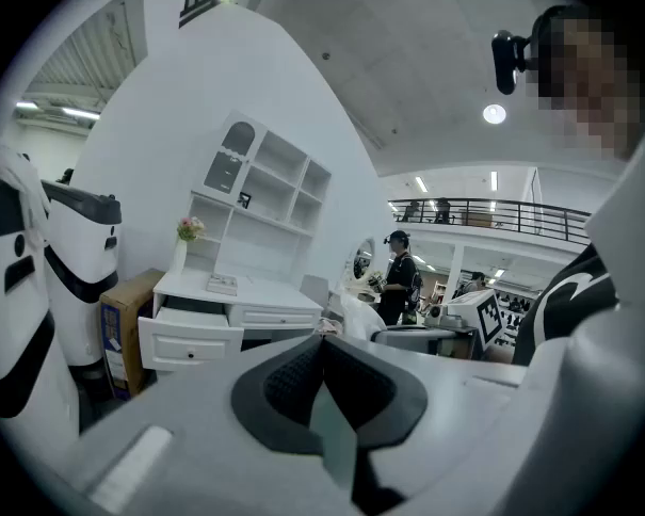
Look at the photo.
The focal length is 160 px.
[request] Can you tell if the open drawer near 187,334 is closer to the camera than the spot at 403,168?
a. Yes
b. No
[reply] a
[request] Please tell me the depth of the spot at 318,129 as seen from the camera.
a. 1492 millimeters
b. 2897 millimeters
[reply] a
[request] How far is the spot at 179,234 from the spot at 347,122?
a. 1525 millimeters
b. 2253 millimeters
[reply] b
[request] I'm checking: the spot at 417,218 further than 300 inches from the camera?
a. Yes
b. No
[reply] b
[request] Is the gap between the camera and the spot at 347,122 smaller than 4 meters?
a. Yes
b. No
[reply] a
